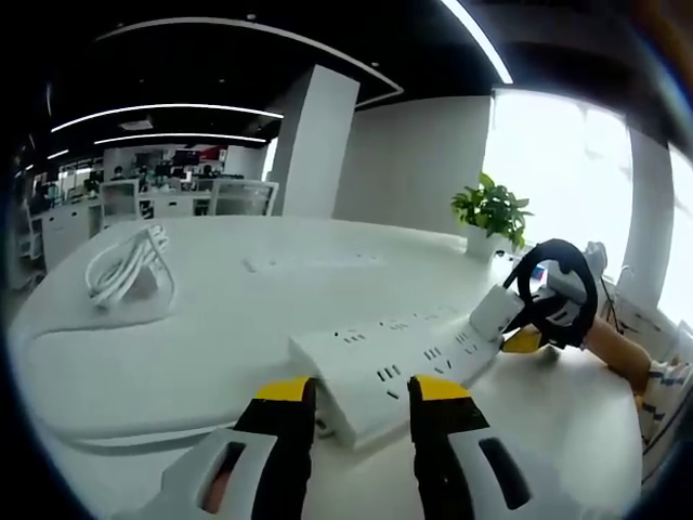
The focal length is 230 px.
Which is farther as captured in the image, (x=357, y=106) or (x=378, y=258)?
(x=357, y=106)

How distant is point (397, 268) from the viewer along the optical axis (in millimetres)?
482

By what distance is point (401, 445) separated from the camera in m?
0.110

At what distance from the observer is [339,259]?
0.460 metres

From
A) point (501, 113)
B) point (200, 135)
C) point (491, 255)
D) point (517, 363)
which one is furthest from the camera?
point (200, 135)

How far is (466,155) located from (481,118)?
1.705 feet

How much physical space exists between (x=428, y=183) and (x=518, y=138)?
4.116 feet

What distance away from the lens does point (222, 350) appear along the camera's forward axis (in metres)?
0.156

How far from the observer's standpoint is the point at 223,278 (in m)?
0.272

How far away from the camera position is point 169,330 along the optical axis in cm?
15.1

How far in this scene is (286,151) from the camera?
2.388 m

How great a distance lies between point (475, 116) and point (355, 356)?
9.454 ft

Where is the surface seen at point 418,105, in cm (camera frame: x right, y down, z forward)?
(83.3, -228.1, 241.2)

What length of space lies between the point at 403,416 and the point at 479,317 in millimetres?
135

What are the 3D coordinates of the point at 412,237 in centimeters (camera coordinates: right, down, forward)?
(24.9, -16.5, 100.9)

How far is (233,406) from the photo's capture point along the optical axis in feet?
0.366

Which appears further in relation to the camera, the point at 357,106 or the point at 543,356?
the point at 357,106
